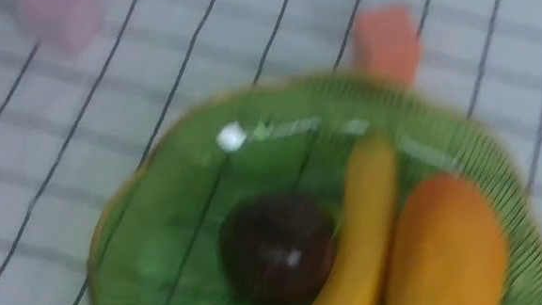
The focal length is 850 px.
what is distance of the point at x=232, y=24 to the camera
(in millimetres)
=> 639
Please give distance of the point at x=24, y=293 from the point at x=243, y=40. (in millimetres)
=> 231
Compute the depth of the point at x=243, y=40 in camera coordinates. (in millimetres)
=> 631
Estimate the distance from the camera to the point at x=247, y=194. (in millimetres)
=> 553
At what distance from the camera does the point at x=295, y=88 appear, in millimetres?
=> 555
Tell me the distance from the viewpoint to the point at x=73, y=301. (in millimetres)
=> 523
